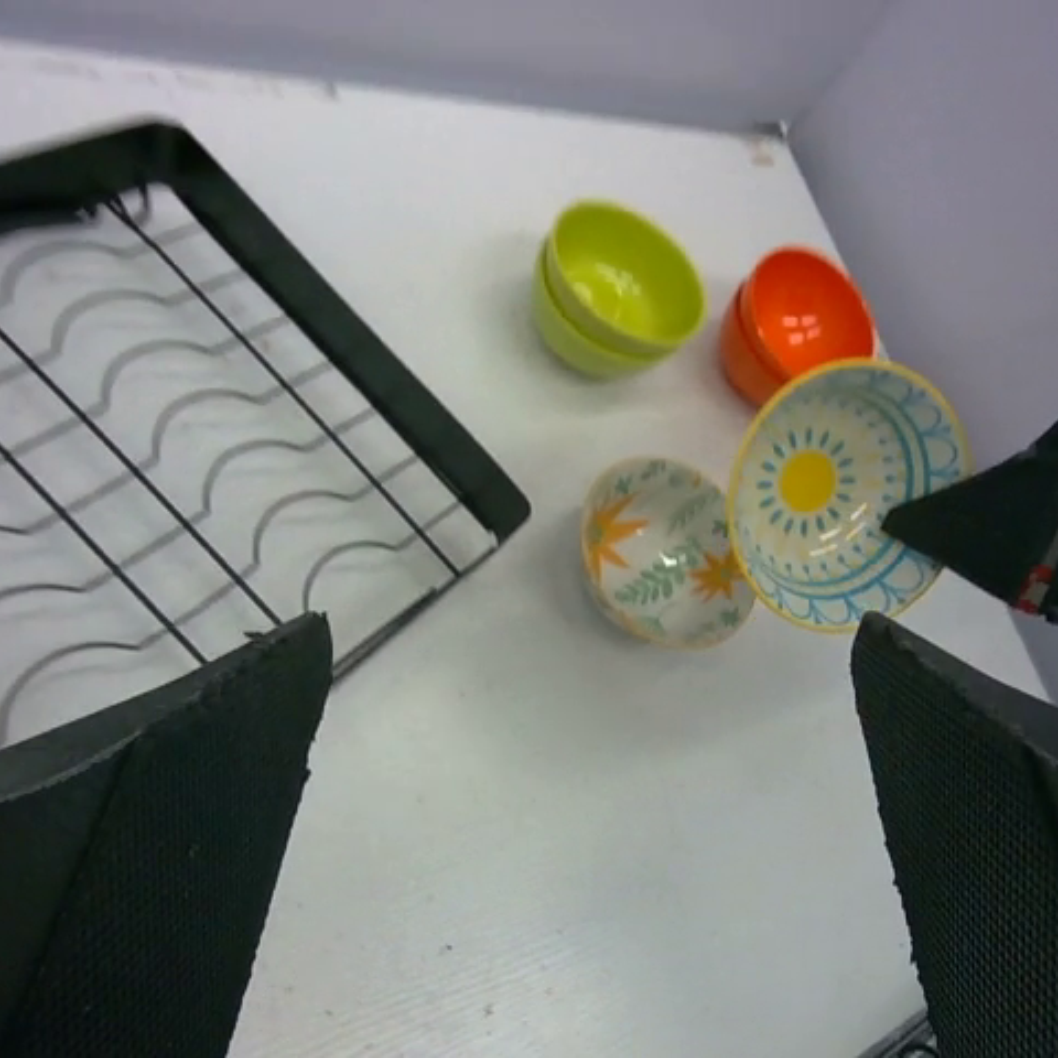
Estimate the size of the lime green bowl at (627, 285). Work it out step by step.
True size: about 11.3 cm
Edge pixels: (555, 223), (689, 338)
Size in pixels = sqrt((689 - 555)^2 + (338 - 223)^2) = 177 px
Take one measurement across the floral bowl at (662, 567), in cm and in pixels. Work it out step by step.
True size: about 11.9 cm
Edge pixels: (631, 459), (689, 646)
Size in pixels = sqrt((689 - 631)^2 + (646 - 459)^2) = 196 px
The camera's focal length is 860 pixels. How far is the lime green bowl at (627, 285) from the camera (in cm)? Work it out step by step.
Distance from the camera = focal length * true size / size in pixels = 860 * 11.3 / 177 = 54.9 cm
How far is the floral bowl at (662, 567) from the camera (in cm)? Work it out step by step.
Distance from the camera = focal length * true size / size in pixels = 860 * 11.9 / 196 = 52.2 cm
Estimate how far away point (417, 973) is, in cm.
40.3
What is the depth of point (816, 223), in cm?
80.3
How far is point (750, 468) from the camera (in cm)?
40.5
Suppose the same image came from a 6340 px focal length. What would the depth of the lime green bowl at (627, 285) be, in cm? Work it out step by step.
Distance from the camera = focal length * true size / size in pixels = 6340 * 11.3 / 177 = 404.8 cm
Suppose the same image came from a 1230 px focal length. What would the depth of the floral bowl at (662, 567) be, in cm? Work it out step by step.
Distance from the camera = focal length * true size / size in pixels = 1230 * 11.9 / 196 = 74.7 cm
